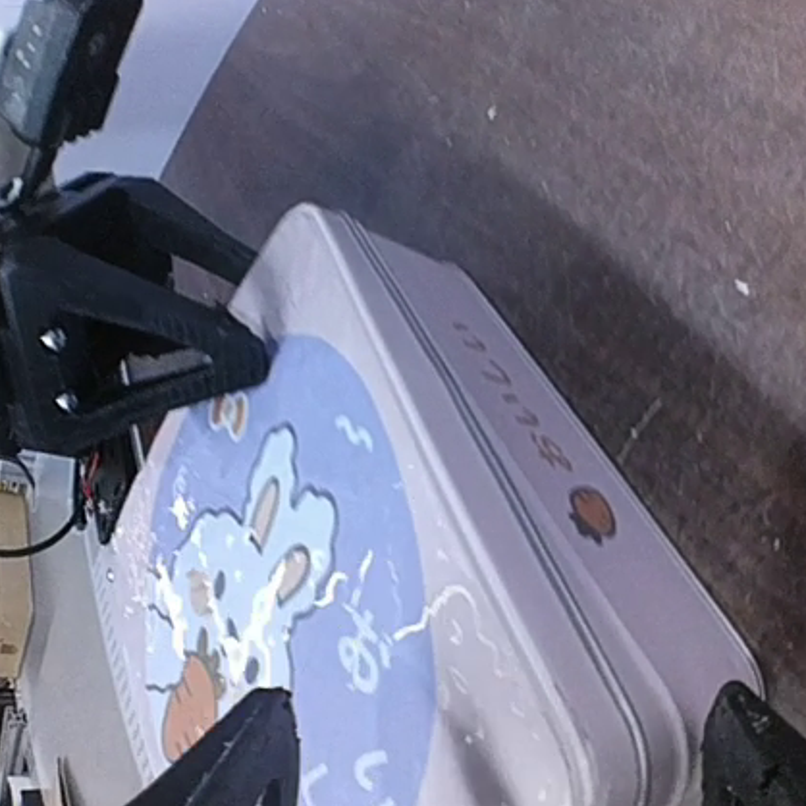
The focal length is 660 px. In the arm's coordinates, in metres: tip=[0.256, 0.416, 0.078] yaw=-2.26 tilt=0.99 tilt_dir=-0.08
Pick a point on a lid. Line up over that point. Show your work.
Lid: at (342, 610)
Going straight down, the gripper lands at: (496, 723)
Error right in the image ≈ -0.044 m
Error up in the image ≈ 0.018 m
Image right, in the arm's axes = (cos(yaw), sin(yaw)) = (cos(-2.26), sin(-2.26)) = (-0.636, -0.772)
Image up, in the arm's axes = (-sin(yaw), cos(yaw)) = (0.772, -0.636)
Move = error right * image right + error up * image up = -0.044 * (-0.636, -0.772) + 0.018 * (0.772, -0.636) = (0.042, 0.023) m
Goal = tip + move = (0.256, 0.416) + (0.042, 0.023) = (0.298, 0.439) m
Length of the move = sqrt(0.042^2 + 0.023^2) = 0.048 m
Lined up already (within 0.02 m)? 0.048 >= 0.02, so no
